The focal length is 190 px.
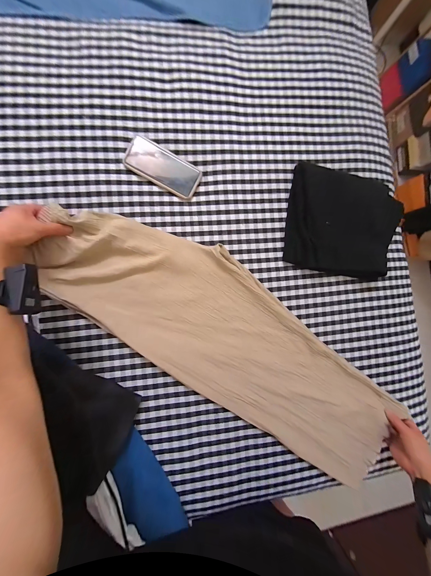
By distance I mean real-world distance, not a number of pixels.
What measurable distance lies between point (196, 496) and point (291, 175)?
79.1 centimetres

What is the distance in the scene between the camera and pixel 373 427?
47.7 cm

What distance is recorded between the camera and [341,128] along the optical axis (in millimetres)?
495

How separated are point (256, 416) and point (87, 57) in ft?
2.996

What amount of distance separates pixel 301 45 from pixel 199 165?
427mm

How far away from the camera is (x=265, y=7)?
0.478 m

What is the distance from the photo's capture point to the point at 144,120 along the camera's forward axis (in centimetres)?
43.9

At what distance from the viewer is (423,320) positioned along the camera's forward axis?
63.11 inches

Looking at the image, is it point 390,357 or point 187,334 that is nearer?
point 187,334

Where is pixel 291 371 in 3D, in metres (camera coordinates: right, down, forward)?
(0.185, 0.204, 0.468)

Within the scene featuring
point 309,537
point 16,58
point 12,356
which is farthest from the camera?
point 309,537

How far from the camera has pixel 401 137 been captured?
1205mm

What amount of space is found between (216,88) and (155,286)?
496 millimetres

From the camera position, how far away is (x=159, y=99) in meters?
0.445

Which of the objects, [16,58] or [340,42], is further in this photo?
[340,42]

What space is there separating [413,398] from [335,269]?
0.427 m

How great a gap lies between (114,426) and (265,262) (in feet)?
1.585

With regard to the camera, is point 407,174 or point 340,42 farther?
point 407,174

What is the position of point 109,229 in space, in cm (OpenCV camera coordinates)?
(-22.5, -12.4, 40.6)

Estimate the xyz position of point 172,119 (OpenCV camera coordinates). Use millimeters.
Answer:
(-101, -395, 448)

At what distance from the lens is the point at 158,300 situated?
428mm

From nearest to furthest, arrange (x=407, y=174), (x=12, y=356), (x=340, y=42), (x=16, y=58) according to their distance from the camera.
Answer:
(x=12, y=356)
(x=16, y=58)
(x=340, y=42)
(x=407, y=174)

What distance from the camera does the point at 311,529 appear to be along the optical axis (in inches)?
23.83
